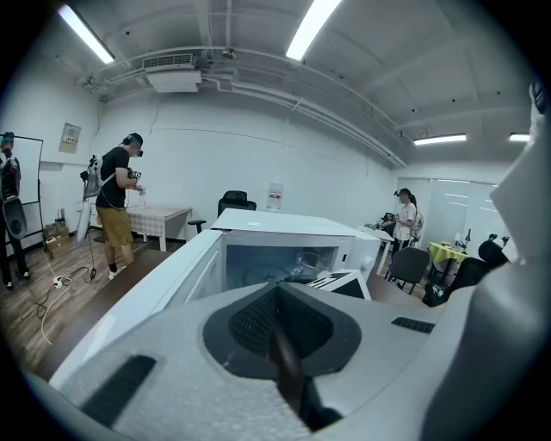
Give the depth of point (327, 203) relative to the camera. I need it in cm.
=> Roughly 278.0 centimeters.
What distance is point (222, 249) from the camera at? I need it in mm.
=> Close to 236 millimeters.
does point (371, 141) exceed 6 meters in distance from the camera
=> No.
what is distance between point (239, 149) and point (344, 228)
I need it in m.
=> It comes to 2.288 meters.
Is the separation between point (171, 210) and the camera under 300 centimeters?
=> Yes.
